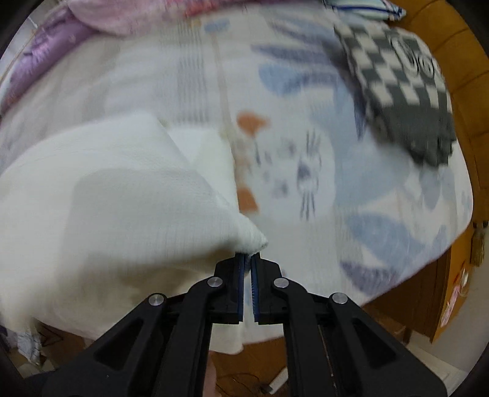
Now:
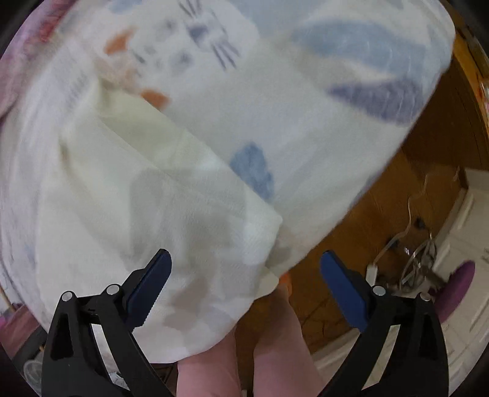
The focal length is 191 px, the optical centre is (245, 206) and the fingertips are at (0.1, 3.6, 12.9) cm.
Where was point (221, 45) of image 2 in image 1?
[309, 197]
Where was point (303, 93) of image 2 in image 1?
[328, 257]
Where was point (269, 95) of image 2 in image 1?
[311, 248]
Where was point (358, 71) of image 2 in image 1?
[365, 255]
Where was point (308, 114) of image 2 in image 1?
[319, 271]
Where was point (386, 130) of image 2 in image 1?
[356, 296]
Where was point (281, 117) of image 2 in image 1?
[305, 266]
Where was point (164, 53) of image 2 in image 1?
[276, 171]
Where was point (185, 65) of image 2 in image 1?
[281, 194]
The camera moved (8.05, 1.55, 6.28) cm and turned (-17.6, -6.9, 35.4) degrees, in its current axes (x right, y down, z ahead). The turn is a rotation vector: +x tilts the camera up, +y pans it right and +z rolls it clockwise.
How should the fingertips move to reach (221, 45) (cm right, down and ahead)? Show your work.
Same point in image 1: (309, 197)
Lens distortion: too large to triangulate
Depth by eye ≈ 17.1 cm
Right of the camera ≈ -3.0 cm
Down from the camera ≈ -19.7 cm
From the fingertips = (right, down, depth) − fingertips = (-3.0, -19.7, 17.1) − (0.1, 3.6, 12.9) = (-3.1, -23.3, 4.2) cm
Between the fingers? no
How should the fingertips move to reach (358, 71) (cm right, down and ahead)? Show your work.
Same point in image 1: (365, 255)
Lens distortion: too large to triangulate
Depth by eye ≈ 17.2 cm
Right of the camera ≈ 15.0 cm
Down from the camera ≈ -18.0 cm
From the fingertips = (right, down, depth) − fingertips = (15.0, -18.0, 17.2) − (0.1, 3.6, 12.9) = (14.9, -21.6, 4.3) cm
Between the fingers? no
